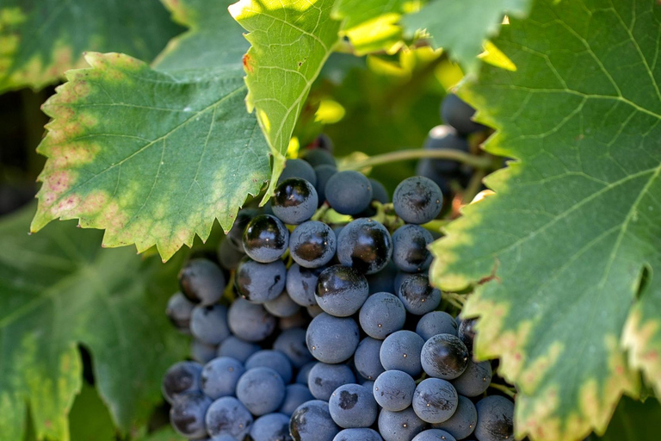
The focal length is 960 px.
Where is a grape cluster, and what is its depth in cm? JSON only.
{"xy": [450, 141], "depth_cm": 35.1}
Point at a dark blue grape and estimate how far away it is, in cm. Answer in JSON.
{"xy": [365, 245], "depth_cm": 26.8}
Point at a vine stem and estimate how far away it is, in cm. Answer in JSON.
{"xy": [421, 153], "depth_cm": 32.9}
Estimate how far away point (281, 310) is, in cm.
28.5
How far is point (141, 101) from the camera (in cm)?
28.7
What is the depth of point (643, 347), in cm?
23.2
